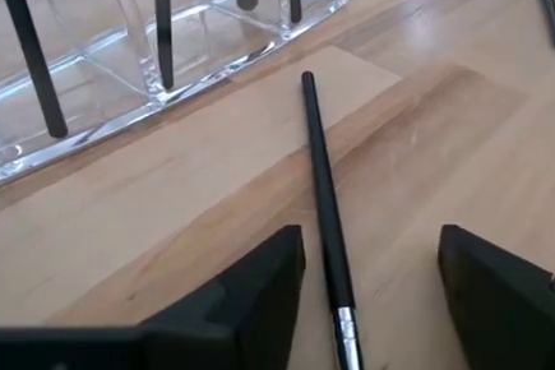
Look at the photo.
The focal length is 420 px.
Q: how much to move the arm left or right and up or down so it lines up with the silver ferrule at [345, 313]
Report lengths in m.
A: Left 0.008 m / down 0.005 m.
